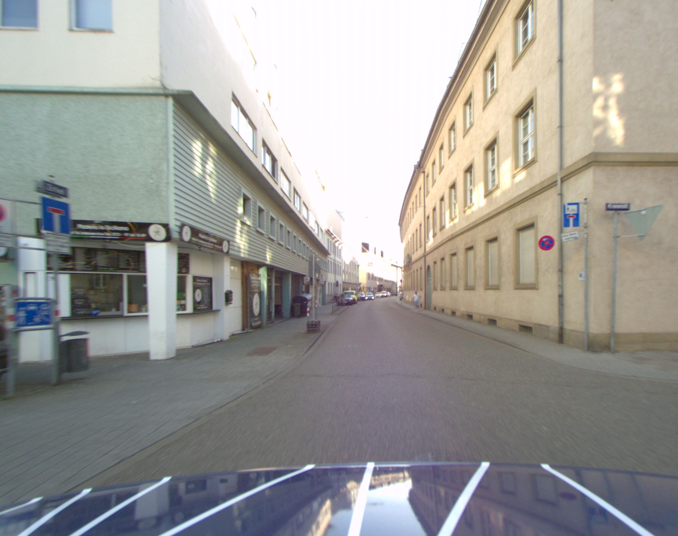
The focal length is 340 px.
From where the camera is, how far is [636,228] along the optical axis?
7244 mm

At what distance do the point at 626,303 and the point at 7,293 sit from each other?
575 inches

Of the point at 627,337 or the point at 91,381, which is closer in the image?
the point at 91,381

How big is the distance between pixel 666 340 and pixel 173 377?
1169 centimetres

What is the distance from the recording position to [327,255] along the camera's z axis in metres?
43.4

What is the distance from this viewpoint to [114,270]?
30.5ft

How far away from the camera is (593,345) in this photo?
307 inches

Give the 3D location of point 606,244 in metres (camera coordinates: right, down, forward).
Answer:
(6.69, -0.59, 7.91)

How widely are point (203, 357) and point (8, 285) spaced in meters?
4.47

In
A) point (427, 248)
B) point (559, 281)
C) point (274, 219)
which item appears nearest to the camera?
point (559, 281)

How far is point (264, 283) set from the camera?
16719 mm

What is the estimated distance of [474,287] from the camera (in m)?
16.3

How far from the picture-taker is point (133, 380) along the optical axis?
7.12 m

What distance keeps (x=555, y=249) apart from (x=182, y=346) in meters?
11.3

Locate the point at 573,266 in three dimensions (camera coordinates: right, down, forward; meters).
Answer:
(6.40, -0.05, 8.67)

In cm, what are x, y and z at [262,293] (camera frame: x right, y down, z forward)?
(-355, 126, 1663)

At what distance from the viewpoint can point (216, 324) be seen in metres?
11.8

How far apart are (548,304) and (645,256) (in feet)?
9.07

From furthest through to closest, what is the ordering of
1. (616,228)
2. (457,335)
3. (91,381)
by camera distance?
(457,335), (616,228), (91,381)

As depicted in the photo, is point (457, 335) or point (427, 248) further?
point (427, 248)

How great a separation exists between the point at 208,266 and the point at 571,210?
10.8 metres

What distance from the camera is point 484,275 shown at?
15127mm

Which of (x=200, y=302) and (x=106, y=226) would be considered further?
(x=200, y=302)
